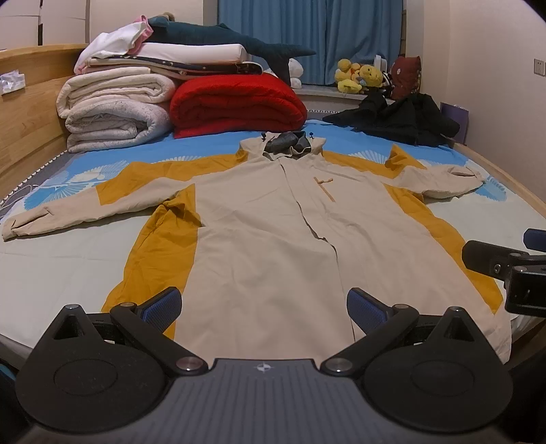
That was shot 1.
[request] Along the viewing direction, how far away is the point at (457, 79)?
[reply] Roughly 1166 mm
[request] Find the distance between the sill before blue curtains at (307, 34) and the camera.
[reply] Roughly 1693 mm
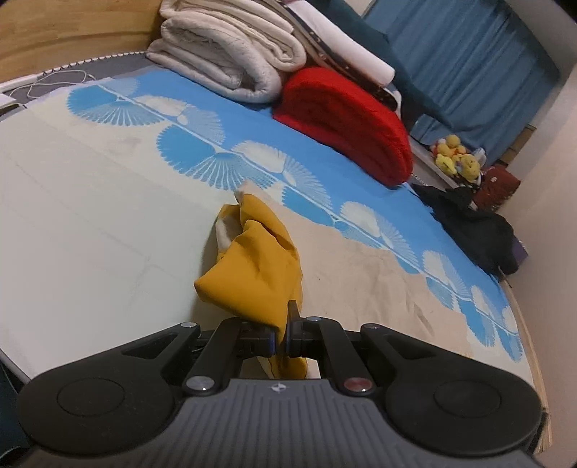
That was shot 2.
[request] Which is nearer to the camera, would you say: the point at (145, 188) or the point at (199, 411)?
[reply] The point at (199, 411)
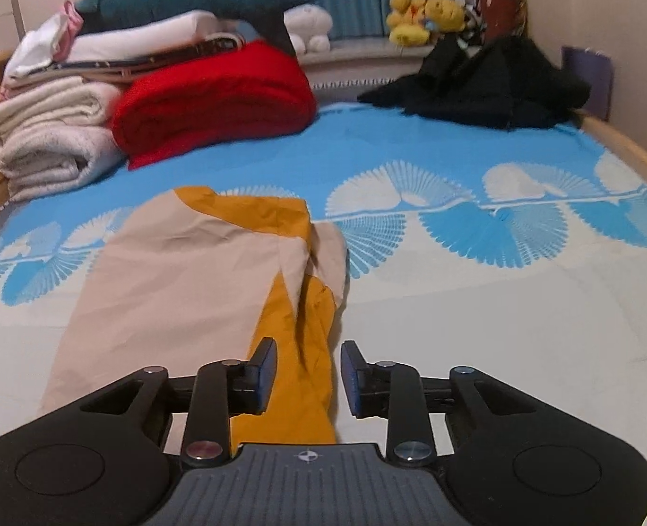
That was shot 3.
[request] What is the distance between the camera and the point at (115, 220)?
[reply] Roughly 694 mm
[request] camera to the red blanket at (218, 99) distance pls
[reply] Roughly 819 mm
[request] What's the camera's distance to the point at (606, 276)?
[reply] Roughly 384 mm
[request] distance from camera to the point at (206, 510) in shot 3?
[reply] Roughly 41 mm
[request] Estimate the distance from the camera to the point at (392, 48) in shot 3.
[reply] Roughly 1225 mm
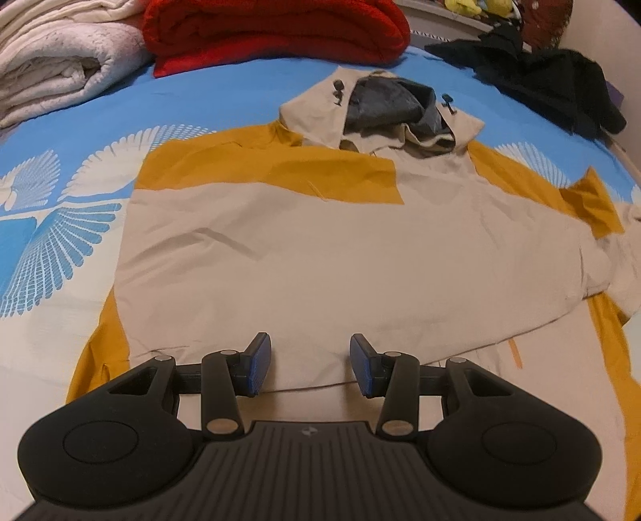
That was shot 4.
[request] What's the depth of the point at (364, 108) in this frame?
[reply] Roughly 327 mm
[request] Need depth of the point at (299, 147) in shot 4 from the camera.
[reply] Roughly 287 mm
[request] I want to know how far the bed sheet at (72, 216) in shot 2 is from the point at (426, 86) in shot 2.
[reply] Roughly 2296 mm
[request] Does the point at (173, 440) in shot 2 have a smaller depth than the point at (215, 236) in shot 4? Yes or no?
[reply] Yes
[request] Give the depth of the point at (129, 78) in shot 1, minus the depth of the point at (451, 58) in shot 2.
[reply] -560 mm
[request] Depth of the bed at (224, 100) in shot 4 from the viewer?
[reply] Roughly 416 mm
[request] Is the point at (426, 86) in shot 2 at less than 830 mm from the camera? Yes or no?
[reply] No
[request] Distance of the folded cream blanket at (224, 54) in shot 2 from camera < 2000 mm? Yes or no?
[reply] Yes
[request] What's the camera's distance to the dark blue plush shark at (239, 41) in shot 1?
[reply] Roughly 960 mm
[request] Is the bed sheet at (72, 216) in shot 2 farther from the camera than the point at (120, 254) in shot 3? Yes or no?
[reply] No
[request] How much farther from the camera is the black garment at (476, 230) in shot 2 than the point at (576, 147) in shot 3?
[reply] 363 mm
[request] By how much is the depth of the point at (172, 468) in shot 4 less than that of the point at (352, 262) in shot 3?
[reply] 437 mm
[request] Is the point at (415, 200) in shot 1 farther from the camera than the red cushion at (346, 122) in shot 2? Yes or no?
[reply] No
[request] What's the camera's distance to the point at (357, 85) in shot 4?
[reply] Roughly 379 mm
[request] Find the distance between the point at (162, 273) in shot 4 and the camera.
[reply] Roughly 218 mm
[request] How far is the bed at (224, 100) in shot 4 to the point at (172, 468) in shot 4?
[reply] Roughly 500 mm
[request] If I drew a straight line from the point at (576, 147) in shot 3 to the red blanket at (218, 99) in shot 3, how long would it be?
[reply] Roughly 935 mm
